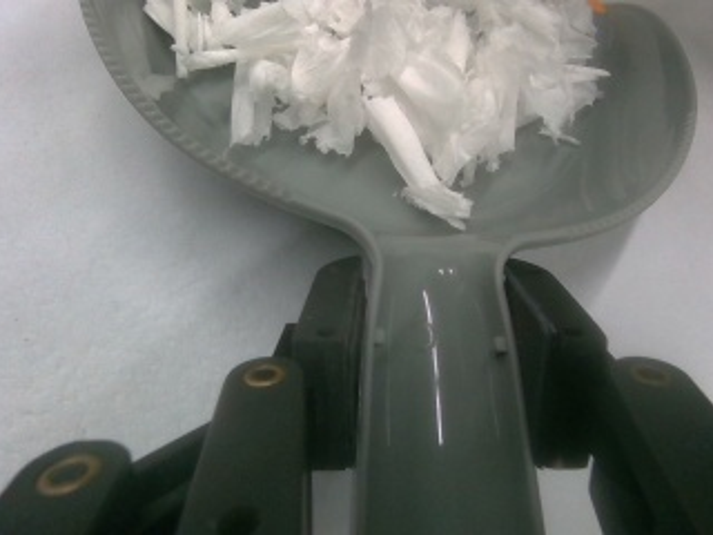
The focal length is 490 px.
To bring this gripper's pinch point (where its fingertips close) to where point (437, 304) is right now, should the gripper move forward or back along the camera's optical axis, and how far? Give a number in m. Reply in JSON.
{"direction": "back", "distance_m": 0.024}

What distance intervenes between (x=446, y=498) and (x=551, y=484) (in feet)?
0.168

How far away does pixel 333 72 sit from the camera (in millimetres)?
131

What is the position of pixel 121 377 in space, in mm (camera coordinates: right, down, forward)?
(-53, 25, 112)

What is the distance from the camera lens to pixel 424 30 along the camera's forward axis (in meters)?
0.144

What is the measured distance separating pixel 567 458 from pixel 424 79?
10.2 cm

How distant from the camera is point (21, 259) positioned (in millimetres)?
119

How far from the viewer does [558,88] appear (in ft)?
0.506

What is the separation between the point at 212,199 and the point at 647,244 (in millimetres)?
138

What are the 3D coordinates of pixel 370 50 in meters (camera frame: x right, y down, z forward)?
(0.004, -0.061, 0.135)

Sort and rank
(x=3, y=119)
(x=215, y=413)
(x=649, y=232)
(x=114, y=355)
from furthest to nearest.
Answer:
1. (x=649, y=232)
2. (x=3, y=119)
3. (x=114, y=355)
4. (x=215, y=413)

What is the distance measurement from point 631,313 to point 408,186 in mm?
81

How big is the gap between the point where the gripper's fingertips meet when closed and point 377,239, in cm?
2.1

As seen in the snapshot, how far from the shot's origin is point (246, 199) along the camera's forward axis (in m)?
0.127

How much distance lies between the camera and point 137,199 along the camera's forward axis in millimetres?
131

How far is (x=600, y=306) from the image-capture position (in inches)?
5.60

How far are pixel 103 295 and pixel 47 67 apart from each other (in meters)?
0.074

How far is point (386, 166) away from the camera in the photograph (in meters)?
0.131

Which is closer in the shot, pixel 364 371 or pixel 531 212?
pixel 364 371

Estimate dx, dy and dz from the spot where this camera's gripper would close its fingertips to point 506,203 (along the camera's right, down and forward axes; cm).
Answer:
(2.5, -2.5, 1.7)

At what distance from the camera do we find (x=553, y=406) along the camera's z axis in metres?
0.073

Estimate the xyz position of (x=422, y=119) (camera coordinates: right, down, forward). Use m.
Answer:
(0.018, -0.041, 0.132)

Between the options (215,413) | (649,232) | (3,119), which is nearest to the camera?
(215,413)

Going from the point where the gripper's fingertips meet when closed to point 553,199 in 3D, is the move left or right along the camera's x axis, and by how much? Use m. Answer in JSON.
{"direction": "right", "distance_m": 0.039}

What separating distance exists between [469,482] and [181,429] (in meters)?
0.069

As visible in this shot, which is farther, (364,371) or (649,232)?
(649,232)

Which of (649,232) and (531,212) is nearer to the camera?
(531,212)
